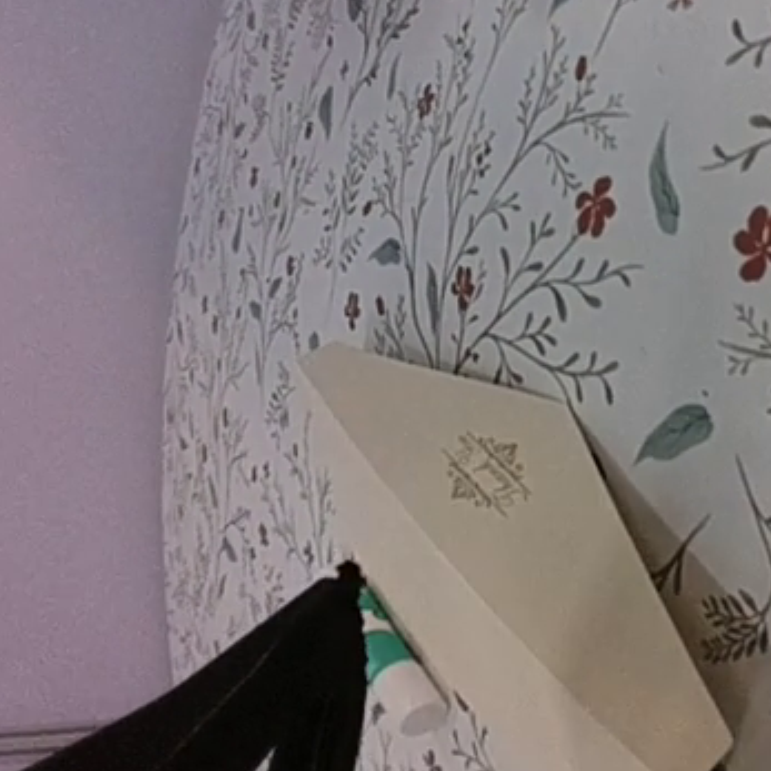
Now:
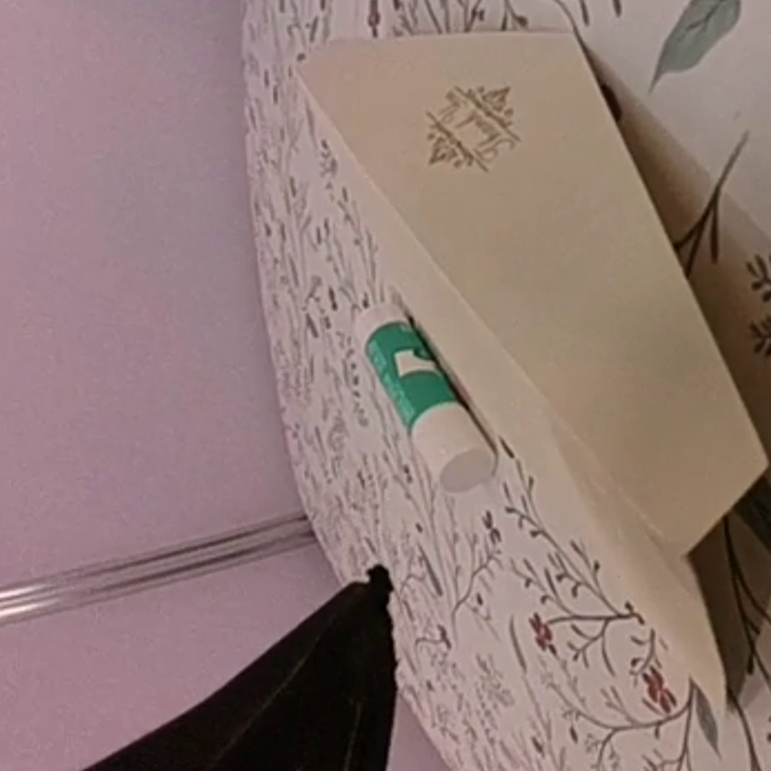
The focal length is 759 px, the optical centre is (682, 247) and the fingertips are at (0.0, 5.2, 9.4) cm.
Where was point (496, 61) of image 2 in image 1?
[503, 417]
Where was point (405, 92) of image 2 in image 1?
[416, 418]
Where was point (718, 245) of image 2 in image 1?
[680, 584]
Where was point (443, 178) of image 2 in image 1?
[464, 512]
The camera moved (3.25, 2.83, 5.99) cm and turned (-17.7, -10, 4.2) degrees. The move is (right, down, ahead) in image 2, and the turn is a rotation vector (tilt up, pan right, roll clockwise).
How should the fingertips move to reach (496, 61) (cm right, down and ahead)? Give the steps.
Same point in image 1: (503, 417)
Lens distortion: small
With the camera's turn undone = (503, 417) rotated by (17.7, 10, -4.2) degrees = (646, 185)
Shift in x = 646 − 496 = 150 px
Pixels from centre = 646 − 682 = -36 px
Depth = (focal length × move right − pixels from centre × move ahead) / shift = (759 × 3.25 − (-36) × 5.99) / 150 = (2466.75 − (-215.64)) / 150 = 2682.39 / 150 = 17.9 cm
Right of the camera ≈ -4.6 cm
Down from the camera ≈ -4.6 cm
From the fingertips = (right, down, depth) − fingertips = (-4.6, -4.6, 17.9) − (0.0, 5.2, 9.4) = (-4.6, -9.8, 8.5) cm
Between the fingers? no
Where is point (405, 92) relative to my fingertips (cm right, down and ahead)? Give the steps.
Same point in image 1: (416, 418)
Lens distortion: noticeable, but triangulation still works here
With the camera's turn undone = (416, 418) rotated by (17.7, 10, -4.2) degrees = (567, 191)
Shift in x = 567 − 405 = 162 px
Pixels from centre = 567 − 682 = -115 px
Depth = (focal length × move right − pixels from centre × move ahead) / shift = (759 × 3.25 − (-115) × 5.99) / 162 = (2466.75 − (-688.85)) / 162 = 3155.6 / 162 = 19.5 cm
Right of the camera ≈ -7.6 cm
Down from the camera ≈ -4.2 cm
From the fingertips = (right, down, depth) − fingertips = (-7.6, -4.2, 19.5) − (0.0, 5.2, 9.4) = (-7.6, -9.4, 10.1) cm
Between the fingers? no
